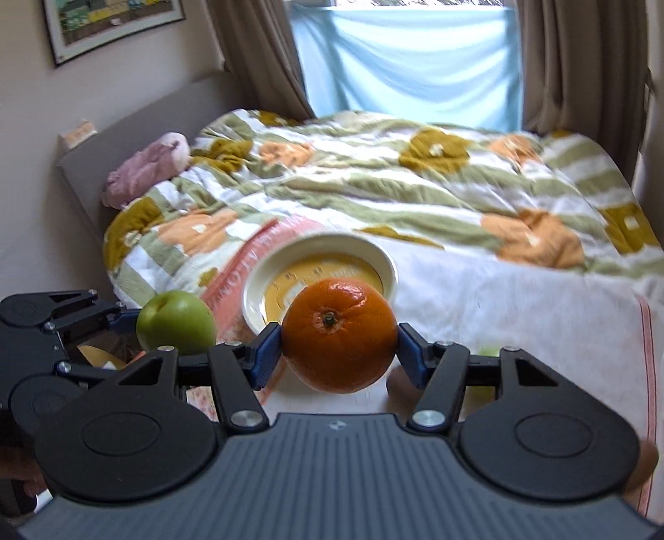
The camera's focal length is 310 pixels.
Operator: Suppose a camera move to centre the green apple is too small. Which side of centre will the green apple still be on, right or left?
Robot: left
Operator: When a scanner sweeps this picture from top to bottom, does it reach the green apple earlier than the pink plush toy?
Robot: no
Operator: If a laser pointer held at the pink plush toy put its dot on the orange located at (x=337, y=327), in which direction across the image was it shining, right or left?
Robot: right
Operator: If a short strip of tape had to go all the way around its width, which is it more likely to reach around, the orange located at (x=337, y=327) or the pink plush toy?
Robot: the orange
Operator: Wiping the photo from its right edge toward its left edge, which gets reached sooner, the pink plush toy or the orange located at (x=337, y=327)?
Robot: the orange
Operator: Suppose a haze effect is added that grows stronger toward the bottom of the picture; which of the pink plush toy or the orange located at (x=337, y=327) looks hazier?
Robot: the orange
